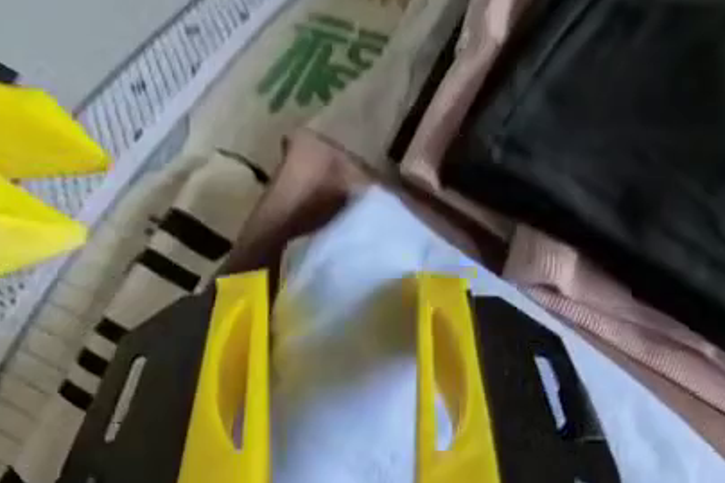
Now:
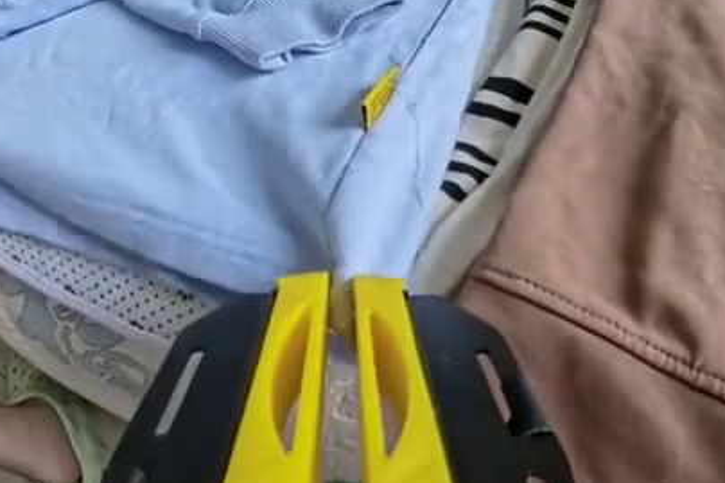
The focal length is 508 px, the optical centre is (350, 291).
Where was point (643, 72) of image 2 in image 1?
out of view
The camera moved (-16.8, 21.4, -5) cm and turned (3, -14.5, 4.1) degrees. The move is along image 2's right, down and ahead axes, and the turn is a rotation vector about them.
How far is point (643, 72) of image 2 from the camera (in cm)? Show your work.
In image 1: out of view, so can't triangulate
Depth ≈ 20.7 cm
